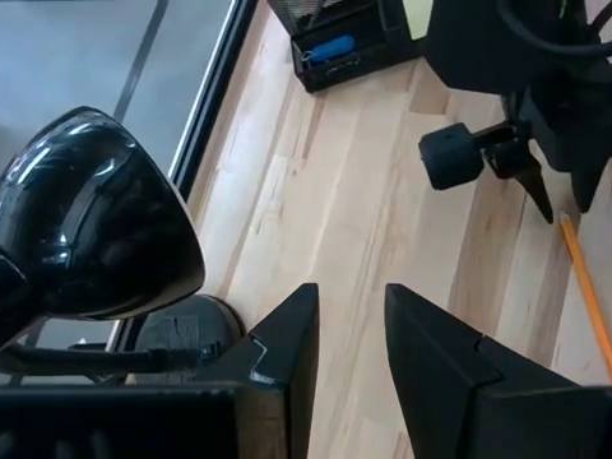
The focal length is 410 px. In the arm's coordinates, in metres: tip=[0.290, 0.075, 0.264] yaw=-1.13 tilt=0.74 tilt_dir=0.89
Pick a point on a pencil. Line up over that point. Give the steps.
Pencil: at (592, 304)
Where the gripper would land: (452, 343)
Gap right in the image ~ 0.107 m
Gap up in the image ~ 0.028 m
Image right, in the arm's axes = (cos(yaw), sin(yaw)) = (cos(-1.13), sin(-1.13)) = (0.427, -0.904)
Image up, in the arm's axes = (-sin(yaw), cos(yaw)) = (0.904, 0.427)
Move = gap right * image right + gap up * image up = 0.107 * (0.427, -0.904) + 0.028 * (0.904, 0.427) = (0.071, -0.085) m
New position = tip + move = (0.290, 0.075) + (0.071, -0.085) = (0.361, -0.010) m
Length of the move = sqrt(0.071**2 + (-0.085)**2) = 0.111 m
Already lined up (within 0.02 m)? 0.111 >= 0.02, so no
